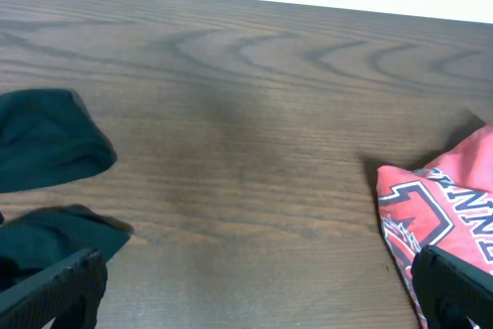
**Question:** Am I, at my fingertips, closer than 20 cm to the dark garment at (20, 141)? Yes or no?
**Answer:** no

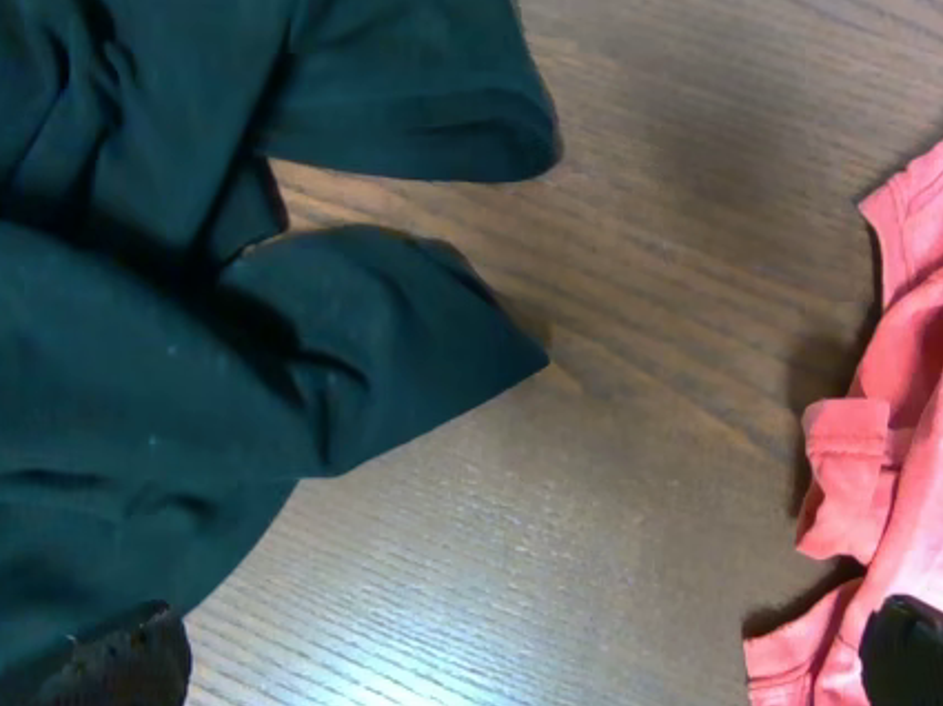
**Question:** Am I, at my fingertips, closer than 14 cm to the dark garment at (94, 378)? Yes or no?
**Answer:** no

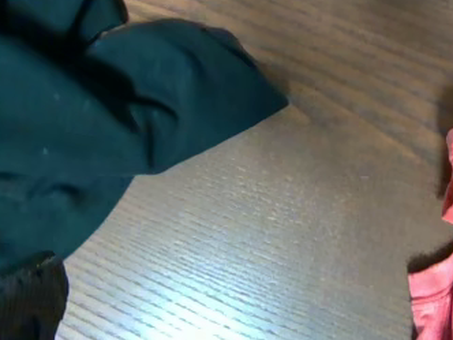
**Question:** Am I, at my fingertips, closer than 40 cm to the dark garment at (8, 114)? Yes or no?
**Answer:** yes

